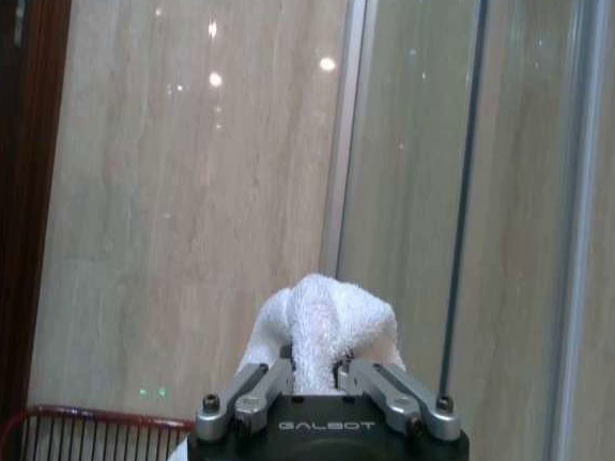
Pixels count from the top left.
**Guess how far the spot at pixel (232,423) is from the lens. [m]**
~0.122 m.

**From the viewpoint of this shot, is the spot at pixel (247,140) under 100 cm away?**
Yes.

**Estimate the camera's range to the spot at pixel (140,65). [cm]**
~66.1 cm.

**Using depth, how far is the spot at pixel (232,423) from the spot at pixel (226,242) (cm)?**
~58.3 cm.

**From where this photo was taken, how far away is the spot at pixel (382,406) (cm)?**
~13.2 cm.

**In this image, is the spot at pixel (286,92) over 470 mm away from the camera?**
Yes.

